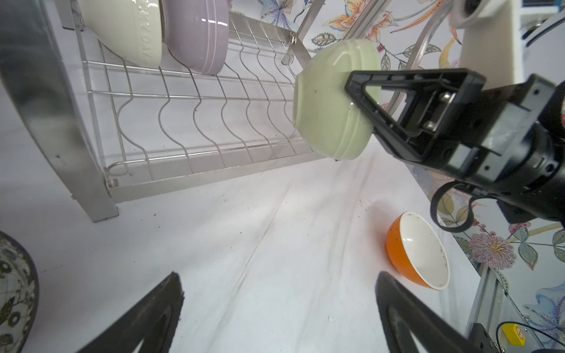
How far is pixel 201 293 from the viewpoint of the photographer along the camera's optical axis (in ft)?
0.679

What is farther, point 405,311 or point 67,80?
point 67,80

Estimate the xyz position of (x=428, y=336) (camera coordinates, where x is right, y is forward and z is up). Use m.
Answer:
(0.048, 0.063, -0.049)

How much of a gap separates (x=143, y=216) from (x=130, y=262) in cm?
4.3

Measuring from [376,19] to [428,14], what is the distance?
14.0 cm

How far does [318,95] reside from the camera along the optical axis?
0.182 m

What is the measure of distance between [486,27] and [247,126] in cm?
28.6

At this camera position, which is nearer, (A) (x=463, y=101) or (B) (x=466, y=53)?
(A) (x=463, y=101)

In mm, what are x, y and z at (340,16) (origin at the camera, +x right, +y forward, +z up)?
(186, 609, 447)

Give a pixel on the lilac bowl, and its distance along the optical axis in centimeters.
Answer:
(196,33), 23.2 centimeters

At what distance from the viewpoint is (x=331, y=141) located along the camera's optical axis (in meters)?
0.193

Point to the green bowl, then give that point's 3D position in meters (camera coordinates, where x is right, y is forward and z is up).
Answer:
(324,101), at (0.040, 0.179, 0.060)

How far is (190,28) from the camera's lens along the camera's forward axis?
229mm

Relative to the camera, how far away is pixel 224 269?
228 millimetres

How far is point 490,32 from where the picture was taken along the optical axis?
0.474 feet

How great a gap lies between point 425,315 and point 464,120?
0.132 m

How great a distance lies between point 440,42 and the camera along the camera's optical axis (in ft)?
1.706

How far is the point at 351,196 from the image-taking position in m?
0.390

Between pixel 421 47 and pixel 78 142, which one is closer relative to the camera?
pixel 78 142
